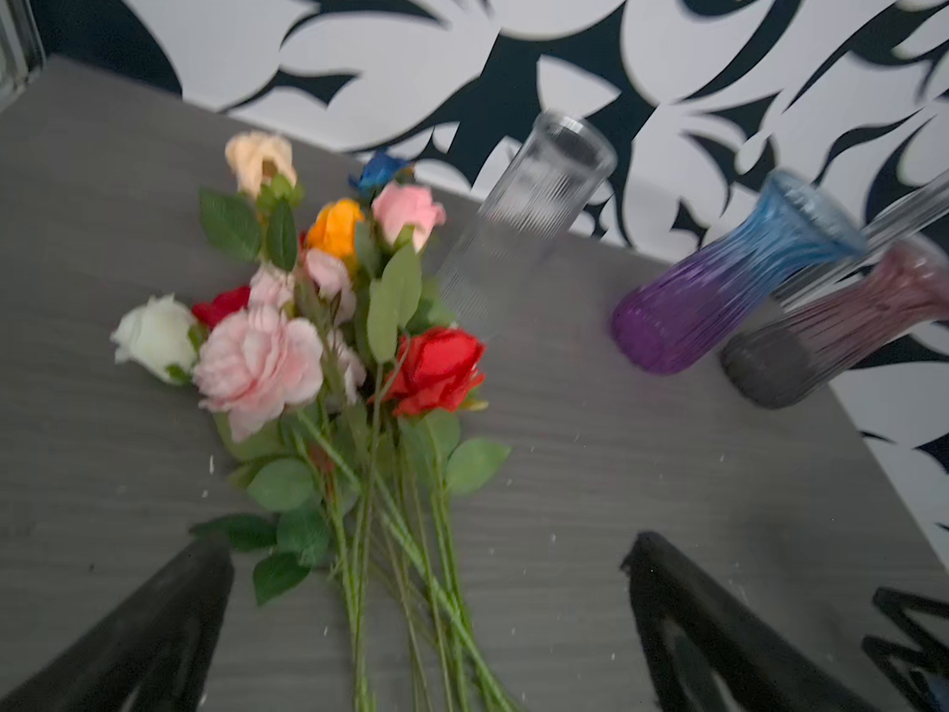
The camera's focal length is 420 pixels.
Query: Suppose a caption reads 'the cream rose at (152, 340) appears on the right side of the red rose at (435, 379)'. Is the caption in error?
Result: yes
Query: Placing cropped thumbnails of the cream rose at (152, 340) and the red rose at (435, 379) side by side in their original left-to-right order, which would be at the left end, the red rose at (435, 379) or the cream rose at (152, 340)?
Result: the cream rose
